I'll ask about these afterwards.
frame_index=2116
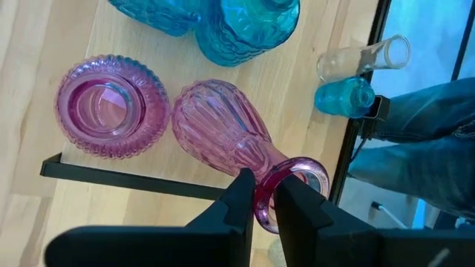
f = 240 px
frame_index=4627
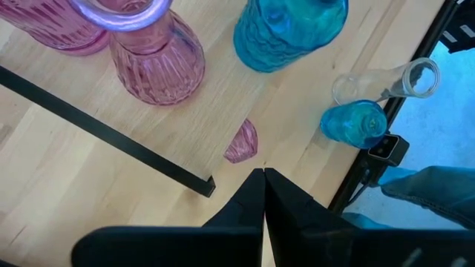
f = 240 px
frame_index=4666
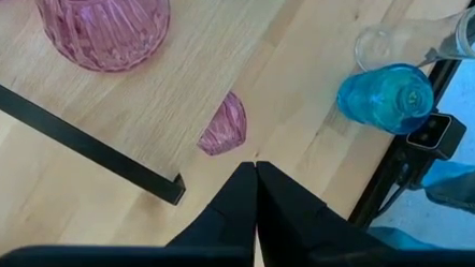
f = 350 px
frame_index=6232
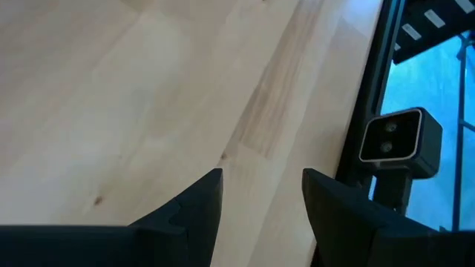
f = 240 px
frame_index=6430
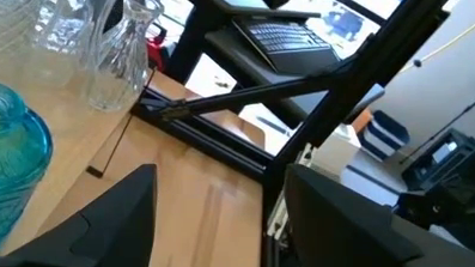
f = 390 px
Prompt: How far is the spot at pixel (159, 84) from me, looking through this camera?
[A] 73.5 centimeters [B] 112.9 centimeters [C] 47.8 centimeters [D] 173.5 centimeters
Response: A

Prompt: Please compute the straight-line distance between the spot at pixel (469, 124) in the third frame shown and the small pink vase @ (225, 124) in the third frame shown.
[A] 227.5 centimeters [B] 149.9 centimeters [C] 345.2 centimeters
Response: B

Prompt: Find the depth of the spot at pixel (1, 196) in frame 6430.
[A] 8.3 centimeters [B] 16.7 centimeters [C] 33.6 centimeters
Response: B

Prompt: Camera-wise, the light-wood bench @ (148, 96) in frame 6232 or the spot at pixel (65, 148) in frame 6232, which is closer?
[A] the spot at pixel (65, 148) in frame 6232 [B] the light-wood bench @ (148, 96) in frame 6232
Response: A

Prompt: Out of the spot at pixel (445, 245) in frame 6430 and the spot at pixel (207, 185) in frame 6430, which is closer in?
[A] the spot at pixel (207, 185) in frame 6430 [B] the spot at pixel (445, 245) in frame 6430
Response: B

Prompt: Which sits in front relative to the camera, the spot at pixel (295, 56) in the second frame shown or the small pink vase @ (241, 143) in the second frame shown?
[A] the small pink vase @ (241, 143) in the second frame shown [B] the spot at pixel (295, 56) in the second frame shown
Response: B

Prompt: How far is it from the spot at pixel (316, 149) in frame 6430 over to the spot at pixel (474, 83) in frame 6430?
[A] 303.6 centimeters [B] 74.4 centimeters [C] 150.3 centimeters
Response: A

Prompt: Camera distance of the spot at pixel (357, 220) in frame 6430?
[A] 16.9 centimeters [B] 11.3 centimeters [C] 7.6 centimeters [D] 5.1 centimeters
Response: C

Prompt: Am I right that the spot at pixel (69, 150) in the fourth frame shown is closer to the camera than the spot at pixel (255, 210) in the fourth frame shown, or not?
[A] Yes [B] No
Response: A

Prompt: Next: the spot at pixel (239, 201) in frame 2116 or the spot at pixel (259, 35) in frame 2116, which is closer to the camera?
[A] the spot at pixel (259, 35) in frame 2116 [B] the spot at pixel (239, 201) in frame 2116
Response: B

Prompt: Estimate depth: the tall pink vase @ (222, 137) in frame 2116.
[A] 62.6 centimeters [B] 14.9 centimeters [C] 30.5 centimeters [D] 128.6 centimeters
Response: B

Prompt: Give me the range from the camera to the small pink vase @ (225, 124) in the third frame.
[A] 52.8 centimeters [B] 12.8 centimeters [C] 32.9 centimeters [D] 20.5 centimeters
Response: C

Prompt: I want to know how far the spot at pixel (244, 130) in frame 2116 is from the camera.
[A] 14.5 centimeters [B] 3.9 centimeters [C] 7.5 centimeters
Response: A

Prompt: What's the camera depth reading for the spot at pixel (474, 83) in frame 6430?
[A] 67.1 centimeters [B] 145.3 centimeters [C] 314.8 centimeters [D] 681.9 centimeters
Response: C

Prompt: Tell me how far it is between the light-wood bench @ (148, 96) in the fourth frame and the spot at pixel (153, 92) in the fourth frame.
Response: 0.4 centimeters.

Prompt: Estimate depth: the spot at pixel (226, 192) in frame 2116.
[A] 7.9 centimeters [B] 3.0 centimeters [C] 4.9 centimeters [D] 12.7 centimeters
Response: A

